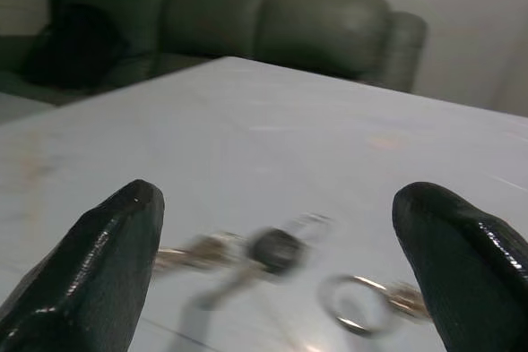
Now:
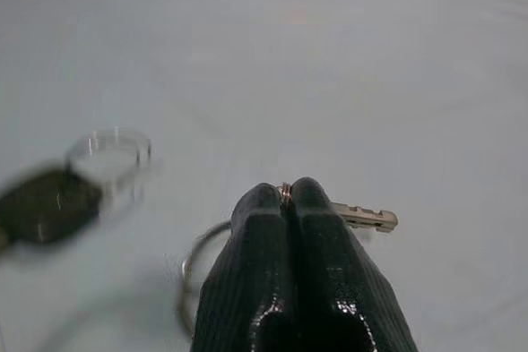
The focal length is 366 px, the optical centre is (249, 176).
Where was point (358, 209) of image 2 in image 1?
hidden
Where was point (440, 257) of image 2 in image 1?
hidden
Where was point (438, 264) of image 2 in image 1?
hidden
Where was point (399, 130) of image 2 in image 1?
hidden
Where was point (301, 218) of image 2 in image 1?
on the gripper
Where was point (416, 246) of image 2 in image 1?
hidden
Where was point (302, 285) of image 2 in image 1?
on the gripper
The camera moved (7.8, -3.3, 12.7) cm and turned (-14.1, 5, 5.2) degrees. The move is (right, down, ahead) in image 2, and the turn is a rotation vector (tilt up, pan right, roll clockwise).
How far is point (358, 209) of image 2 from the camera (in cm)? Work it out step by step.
Same point in image 1: hidden, so can't triangulate
Depth by eye ≈ 13.6 cm
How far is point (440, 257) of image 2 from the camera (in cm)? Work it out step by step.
Same point in image 1: hidden, so can't triangulate
Depth by eye ≈ 12.8 cm
